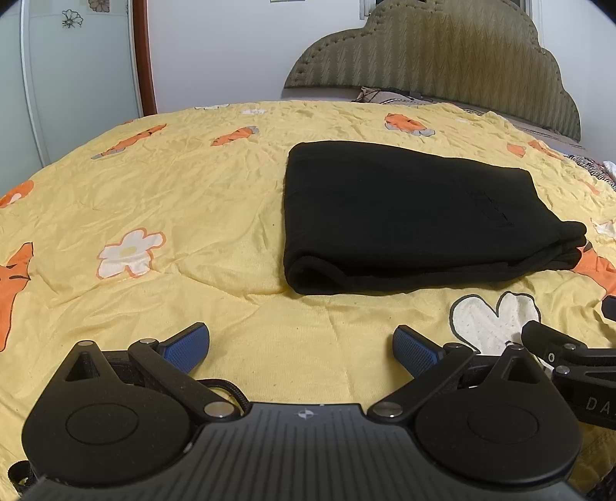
**Question:** How much distance separates the camera from the surface at <415, 43>? Tell me briefly.
**Answer:** Its depth is about 105.5 cm.

**Question:** In this picture, how far from the camera is the surface at <487, 345>? Tell me briefly.
**Answer:** Estimated at 13.9 cm.

**Question:** Between the surface at <487, 345> and the surface at <444, 486>, what's the distance? Tell me briefly.
**Answer:** I'd say 13.0 cm.

**Question:** Compute the depth of the surface at <135, 252> in camera coordinates. Tell me briefly.
**Answer:** Close to 20.5 cm.

**Question:** What distance is the surface at <390, 292> from the camera at? Tell me briefly.
**Answer:** 17.4 cm from the camera.

